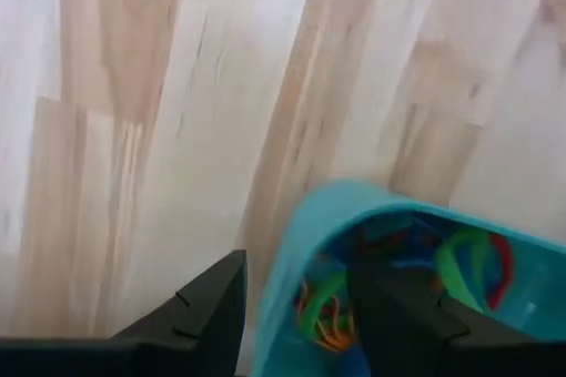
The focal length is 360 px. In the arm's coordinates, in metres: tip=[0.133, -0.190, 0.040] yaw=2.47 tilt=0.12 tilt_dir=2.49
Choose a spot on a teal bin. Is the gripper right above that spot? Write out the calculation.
Teal bin: at (558, 306)
Going straight down, the gripper lands at: (276, 204)
Offset right in the image ≈ 0.143 m
Offset up in the image ≈ -0.056 m
Image right, in the arm's axes = (cos(yaw), sin(yaw)) = (cos(2.47), sin(2.47)) = (-0.783, 0.622)
Image up, in the arm's axes = (-sin(yaw), cos(yaw)) = (-0.622, -0.783)
Move = offset right × image right + offset up × image up = 0.143 × (-0.783, 0.622) + (-0.056) × (-0.622, -0.783) = (-0.077, 0.133) m
New position = tip + move = (0.133, -0.190) + (-0.077, 0.133) = (0.056, -0.057) m
Distance to move = √((-0.077)² + 0.133²) = 0.154 m
Lined up (within 0.02 m)? 0.154 ≥ 0.02, so no
